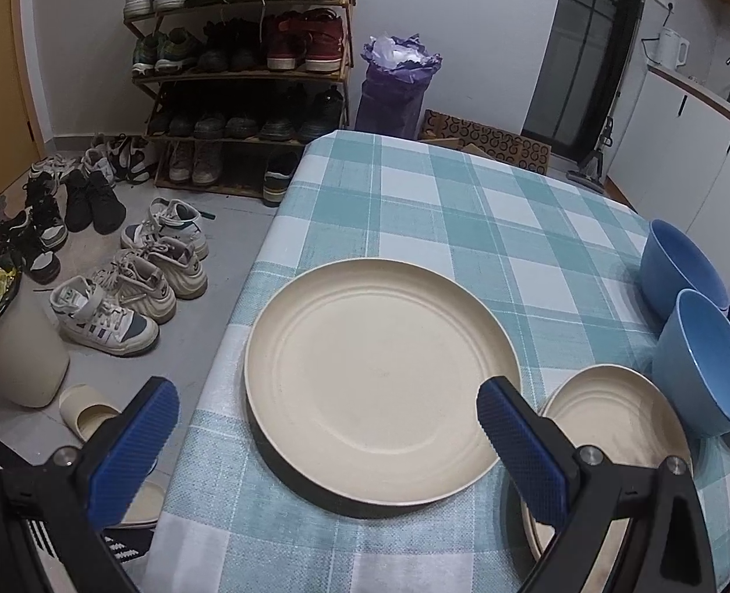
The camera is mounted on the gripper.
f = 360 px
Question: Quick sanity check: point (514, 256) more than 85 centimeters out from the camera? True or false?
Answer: False.

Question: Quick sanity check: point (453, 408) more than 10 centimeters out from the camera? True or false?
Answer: True.

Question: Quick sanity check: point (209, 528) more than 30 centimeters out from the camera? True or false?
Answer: False.

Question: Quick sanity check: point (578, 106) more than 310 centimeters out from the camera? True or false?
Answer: False.

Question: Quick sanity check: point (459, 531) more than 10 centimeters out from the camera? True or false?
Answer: True.

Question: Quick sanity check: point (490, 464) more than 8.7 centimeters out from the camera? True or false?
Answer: True.

